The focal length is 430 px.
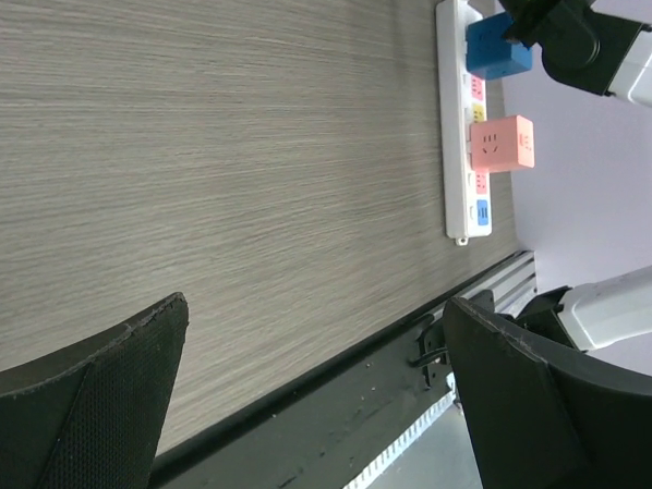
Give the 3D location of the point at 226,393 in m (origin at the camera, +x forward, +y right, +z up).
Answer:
(0.313, -0.073, -0.110)

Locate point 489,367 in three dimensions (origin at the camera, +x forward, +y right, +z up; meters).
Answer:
(0.107, 0.041, -0.031)

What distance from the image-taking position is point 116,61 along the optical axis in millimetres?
262

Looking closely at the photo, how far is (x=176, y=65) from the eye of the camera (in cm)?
29.1

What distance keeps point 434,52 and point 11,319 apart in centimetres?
52.6

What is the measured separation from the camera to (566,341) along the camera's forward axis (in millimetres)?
448

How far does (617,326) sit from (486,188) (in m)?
0.24

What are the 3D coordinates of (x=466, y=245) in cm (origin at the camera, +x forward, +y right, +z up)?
(59.9, 19.7, -0.2)

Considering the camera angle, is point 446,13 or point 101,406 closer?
point 101,406

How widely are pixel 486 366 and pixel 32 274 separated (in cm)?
23.3

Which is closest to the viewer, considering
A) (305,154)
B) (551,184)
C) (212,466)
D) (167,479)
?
(167,479)

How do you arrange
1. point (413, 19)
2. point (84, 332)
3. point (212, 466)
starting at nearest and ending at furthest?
1. point (84, 332)
2. point (212, 466)
3. point (413, 19)

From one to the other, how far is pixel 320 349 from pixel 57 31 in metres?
0.30

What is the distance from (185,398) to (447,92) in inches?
18.13

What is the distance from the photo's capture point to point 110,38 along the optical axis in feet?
0.85

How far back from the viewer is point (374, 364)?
441mm

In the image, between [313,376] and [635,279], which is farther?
[635,279]

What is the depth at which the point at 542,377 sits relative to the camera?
0.269 ft

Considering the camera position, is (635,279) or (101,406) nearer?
(101,406)

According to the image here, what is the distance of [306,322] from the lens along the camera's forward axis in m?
0.37

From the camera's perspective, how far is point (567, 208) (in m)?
0.73

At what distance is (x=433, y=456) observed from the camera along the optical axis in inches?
20.58

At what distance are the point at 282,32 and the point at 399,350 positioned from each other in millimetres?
339
